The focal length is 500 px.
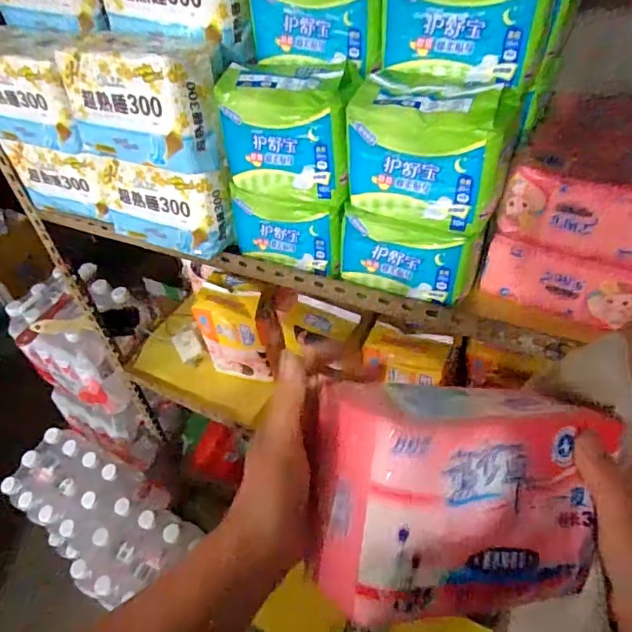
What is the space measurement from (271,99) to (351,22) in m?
0.099

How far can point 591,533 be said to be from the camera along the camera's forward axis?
28.5 cm

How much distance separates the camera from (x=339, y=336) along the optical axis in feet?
2.507

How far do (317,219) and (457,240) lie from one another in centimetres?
14.9

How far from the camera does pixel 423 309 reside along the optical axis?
493mm

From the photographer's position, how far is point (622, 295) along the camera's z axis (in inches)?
17.82

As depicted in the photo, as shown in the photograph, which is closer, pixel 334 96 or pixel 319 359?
pixel 334 96

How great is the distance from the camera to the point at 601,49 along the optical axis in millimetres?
571

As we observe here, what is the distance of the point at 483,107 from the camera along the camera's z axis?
1.250 ft

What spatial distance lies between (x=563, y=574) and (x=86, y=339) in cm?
89.3

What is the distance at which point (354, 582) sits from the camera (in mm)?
260

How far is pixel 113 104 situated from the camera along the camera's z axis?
49.1 cm

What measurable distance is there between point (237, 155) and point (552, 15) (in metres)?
0.312

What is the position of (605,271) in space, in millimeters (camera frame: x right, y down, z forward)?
(261, -40, 450)

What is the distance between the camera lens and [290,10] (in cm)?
46.5

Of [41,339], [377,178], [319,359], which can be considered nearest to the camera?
[377,178]

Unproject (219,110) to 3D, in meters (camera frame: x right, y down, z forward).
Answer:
(-0.093, -0.199, 0.483)

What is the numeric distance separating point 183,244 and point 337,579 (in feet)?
1.375

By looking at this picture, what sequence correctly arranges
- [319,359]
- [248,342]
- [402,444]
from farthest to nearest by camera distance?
[248,342] > [319,359] > [402,444]

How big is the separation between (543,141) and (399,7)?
21.2 cm

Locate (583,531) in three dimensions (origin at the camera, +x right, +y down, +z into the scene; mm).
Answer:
(152, 122, 284)

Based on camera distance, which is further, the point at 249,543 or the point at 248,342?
the point at 248,342

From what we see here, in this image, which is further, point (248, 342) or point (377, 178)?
point (248, 342)
